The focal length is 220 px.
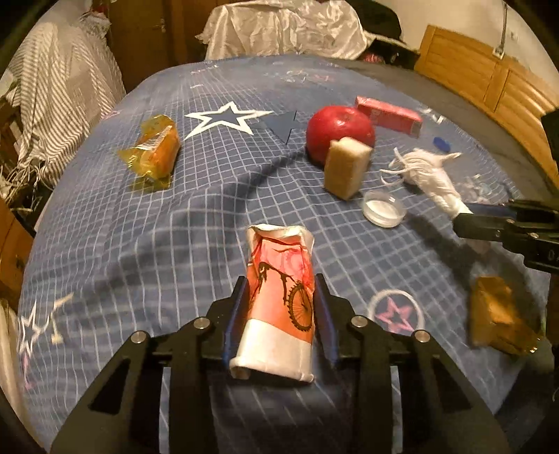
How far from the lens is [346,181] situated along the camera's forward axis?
0.582 feet

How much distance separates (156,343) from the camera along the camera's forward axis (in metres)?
0.066

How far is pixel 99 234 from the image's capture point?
15.0 centimetres

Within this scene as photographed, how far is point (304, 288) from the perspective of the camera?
0.343 feet

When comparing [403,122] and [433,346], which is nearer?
[433,346]

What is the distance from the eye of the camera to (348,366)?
0.210 feet

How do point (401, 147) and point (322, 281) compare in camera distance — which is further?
point (401, 147)

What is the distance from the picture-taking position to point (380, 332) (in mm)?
68

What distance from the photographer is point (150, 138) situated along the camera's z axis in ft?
0.635

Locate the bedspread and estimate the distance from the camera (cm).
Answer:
(139, 245), 13.8 cm

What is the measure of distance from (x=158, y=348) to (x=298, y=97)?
0.455 meters

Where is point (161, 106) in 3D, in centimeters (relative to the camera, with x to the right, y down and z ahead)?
(-25.6, -26.2, 36.1)

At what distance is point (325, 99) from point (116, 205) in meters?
0.420

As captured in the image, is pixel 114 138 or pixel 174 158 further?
pixel 114 138

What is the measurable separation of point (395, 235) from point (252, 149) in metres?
0.177

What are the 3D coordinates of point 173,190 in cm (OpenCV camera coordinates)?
(-10.4, -3.6, 19.0)

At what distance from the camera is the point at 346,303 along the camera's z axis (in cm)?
8.9

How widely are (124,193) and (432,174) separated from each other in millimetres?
297
